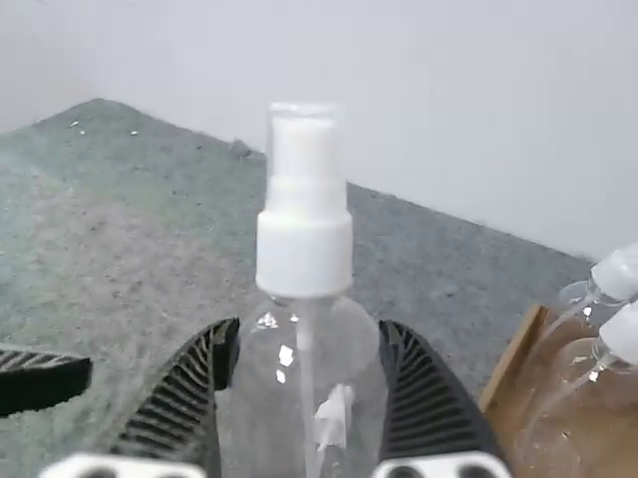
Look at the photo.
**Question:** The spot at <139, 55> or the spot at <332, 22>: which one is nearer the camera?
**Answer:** spot at <332, 22>

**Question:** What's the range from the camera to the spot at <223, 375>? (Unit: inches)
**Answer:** 4.5

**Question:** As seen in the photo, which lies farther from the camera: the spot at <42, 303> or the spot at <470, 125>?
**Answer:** spot at <470, 125>

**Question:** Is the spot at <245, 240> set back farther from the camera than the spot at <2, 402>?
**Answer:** Yep.

